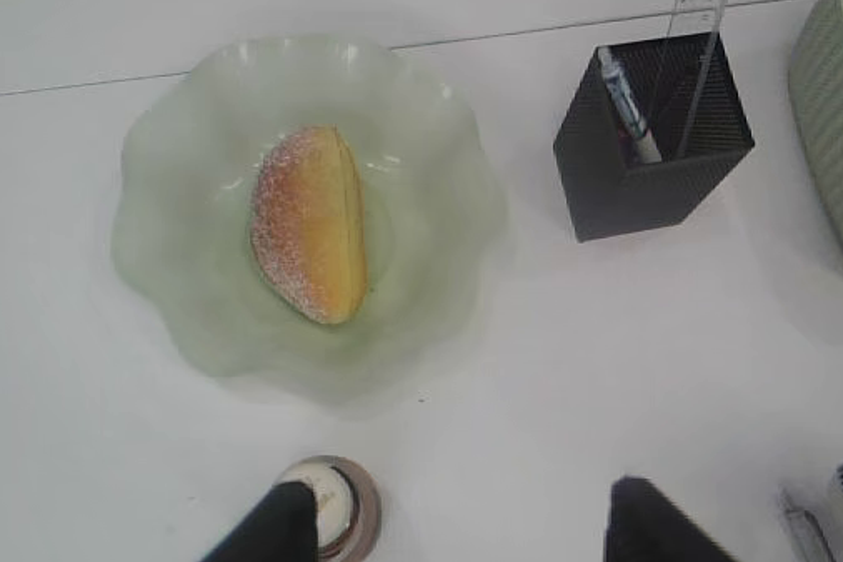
Can you tell how far the bread is from the camera? -> The camera is 44.9 cm from the bread.
How long would the bread be if I held it up to a ruler? -> My estimate is 10.9 cm.
Jaw opening for the bread? -> 6.3 cm wide.
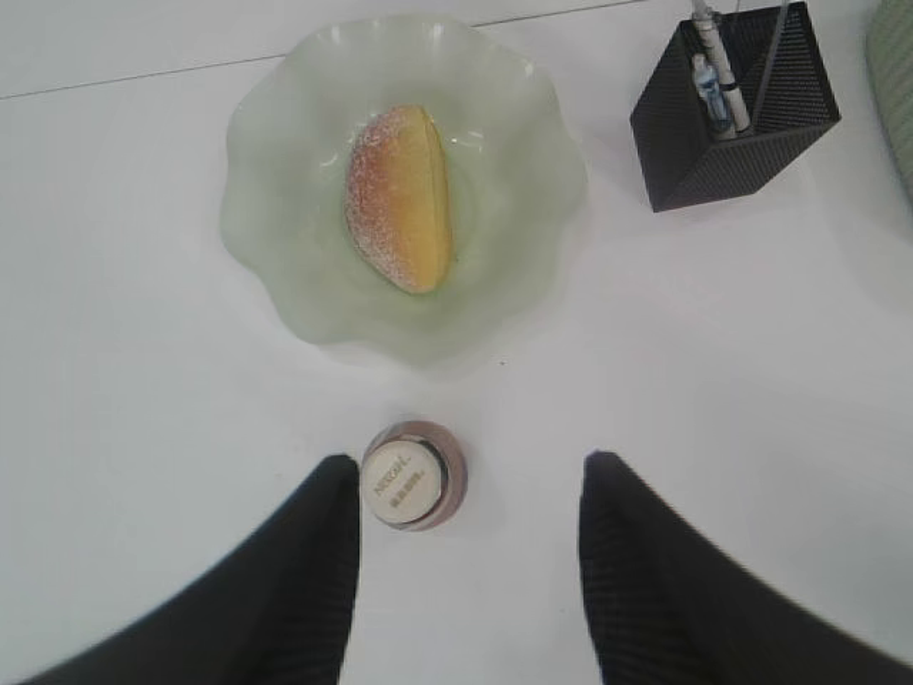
Can you tell how far the pen holder is from the camera? -> The camera is 40.2 cm from the pen holder.
